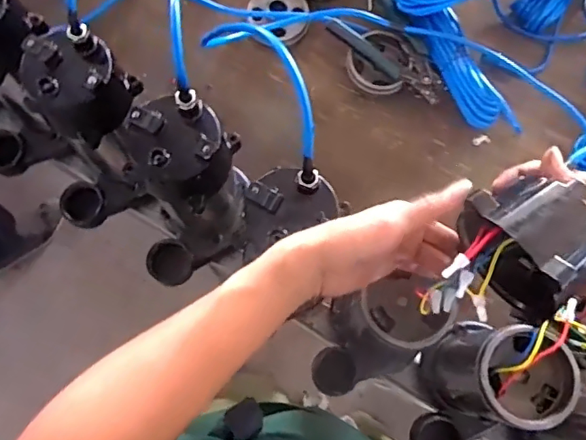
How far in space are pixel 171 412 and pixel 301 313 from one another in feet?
1.02

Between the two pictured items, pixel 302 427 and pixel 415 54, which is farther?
pixel 415 54

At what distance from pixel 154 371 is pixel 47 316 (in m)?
1.46

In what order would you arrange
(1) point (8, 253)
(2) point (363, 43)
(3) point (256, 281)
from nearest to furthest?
(3) point (256, 281) → (2) point (363, 43) → (1) point (8, 253)

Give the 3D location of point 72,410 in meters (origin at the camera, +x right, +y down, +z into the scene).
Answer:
(-0.150, 0.130, 0.356)

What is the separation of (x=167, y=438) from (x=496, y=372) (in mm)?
303

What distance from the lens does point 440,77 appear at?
730 millimetres

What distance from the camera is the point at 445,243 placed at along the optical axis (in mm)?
431

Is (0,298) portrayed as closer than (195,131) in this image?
No

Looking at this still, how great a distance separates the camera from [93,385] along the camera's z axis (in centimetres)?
36.3

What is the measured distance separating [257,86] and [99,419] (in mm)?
555

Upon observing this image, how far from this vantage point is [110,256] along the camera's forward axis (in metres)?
1.65

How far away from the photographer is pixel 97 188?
2.194 ft

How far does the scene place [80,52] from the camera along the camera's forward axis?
505 millimetres

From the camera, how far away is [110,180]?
0.67 meters

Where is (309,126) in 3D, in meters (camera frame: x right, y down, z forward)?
(0.013, -0.073, 0.411)

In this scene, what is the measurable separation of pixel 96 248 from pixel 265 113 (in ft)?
3.32

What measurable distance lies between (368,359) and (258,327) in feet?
0.87

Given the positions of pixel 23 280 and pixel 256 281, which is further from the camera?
pixel 23 280

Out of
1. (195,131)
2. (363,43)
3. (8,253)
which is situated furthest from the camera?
(8,253)

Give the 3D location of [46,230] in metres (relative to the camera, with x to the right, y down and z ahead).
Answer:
(-0.736, 0.030, 1.558)

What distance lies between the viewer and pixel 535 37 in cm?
76.4

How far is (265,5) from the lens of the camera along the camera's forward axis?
0.78 m
